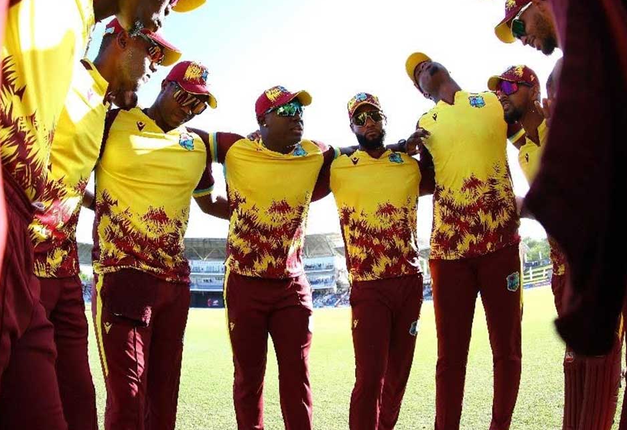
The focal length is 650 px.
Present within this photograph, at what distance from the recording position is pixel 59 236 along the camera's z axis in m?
2.80

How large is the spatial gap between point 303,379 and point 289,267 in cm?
76

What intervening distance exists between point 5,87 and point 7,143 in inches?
5.4

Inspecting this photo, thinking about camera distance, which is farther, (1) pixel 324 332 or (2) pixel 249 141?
(1) pixel 324 332

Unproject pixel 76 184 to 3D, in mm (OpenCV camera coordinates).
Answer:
(-965, -125, 2622)

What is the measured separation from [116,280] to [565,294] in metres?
3.06

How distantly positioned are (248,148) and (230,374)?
4435 mm

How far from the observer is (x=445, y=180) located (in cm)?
448

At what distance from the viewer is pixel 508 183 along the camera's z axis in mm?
4401

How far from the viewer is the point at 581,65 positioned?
42.6 inches

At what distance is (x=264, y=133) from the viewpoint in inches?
187

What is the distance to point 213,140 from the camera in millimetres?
4677

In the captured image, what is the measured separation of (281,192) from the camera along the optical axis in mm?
4573

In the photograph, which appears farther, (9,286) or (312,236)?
(312,236)

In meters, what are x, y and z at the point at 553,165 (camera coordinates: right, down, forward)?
(0.39, -0.08, 1.07)

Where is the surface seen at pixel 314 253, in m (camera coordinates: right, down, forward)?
(0.06, 2.55, 42.96)

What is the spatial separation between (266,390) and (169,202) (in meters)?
3.47

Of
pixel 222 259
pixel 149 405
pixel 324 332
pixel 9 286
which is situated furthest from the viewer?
pixel 222 259

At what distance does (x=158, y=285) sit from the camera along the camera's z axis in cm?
390

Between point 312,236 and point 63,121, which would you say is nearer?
point 63,121

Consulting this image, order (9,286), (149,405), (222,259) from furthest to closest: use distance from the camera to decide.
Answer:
1. (222,259)
2. (149,405)
3. (9,286)

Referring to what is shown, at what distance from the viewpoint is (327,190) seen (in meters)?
4.90

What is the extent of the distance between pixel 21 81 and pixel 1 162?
0.73 feet
